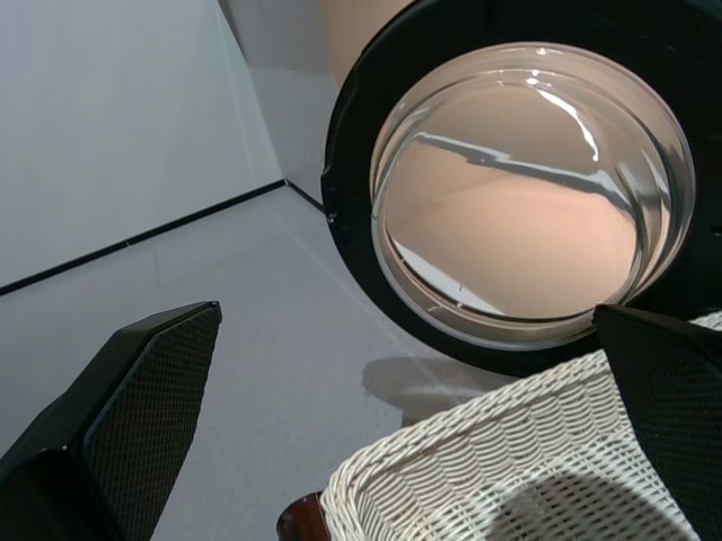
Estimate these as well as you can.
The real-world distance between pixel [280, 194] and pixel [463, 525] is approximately 153.5 cm.
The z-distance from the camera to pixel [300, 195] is 161.8 cm.
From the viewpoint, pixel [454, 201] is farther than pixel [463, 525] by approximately 11.0 cm.
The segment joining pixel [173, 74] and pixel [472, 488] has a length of 158.2 cm.
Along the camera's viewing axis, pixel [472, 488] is 29.7 cm out.
